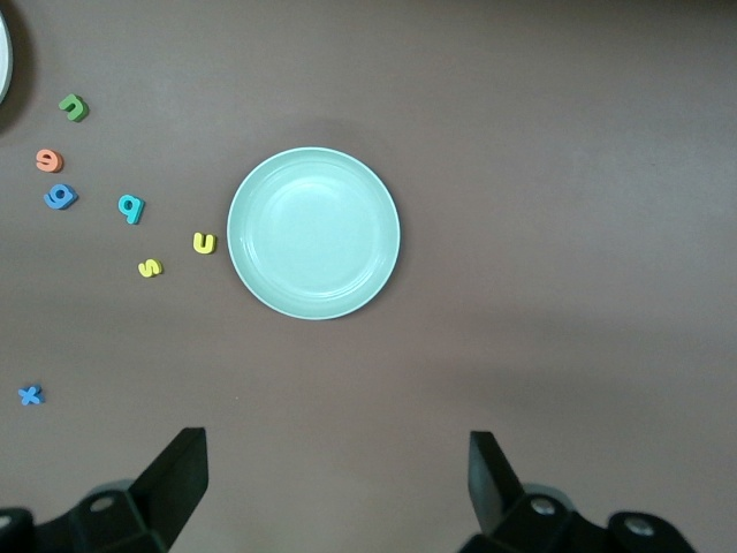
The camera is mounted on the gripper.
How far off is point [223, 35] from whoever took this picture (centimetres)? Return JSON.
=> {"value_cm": 50.0}
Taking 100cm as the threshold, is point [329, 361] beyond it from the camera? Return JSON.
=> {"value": false}
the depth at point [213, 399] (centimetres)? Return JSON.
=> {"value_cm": 58.0}
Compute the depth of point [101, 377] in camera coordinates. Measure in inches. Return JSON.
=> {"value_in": 22.8}
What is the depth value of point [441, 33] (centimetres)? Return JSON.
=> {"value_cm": 49.4}
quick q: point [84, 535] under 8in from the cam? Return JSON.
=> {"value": true}
